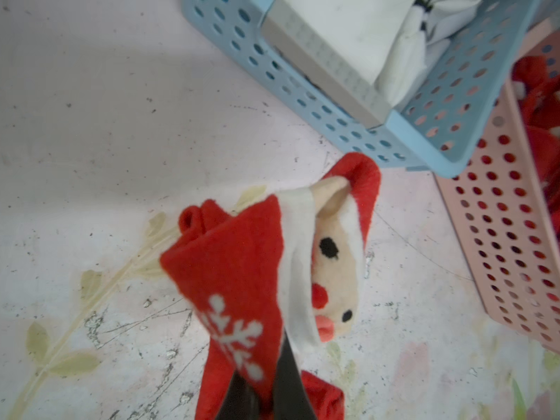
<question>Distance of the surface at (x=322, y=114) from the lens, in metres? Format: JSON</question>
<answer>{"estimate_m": 0.176}</answer>
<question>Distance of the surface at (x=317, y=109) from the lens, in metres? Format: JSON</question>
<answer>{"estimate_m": 0.172}</answer>
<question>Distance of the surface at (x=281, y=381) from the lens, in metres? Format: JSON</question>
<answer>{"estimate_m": 0.067}</answer>
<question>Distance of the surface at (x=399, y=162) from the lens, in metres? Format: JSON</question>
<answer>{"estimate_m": 0.178}</answer>
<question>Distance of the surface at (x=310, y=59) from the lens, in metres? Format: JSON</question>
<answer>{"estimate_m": 0.114}</answer>
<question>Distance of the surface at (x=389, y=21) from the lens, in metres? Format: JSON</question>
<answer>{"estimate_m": 0.143}</answer>
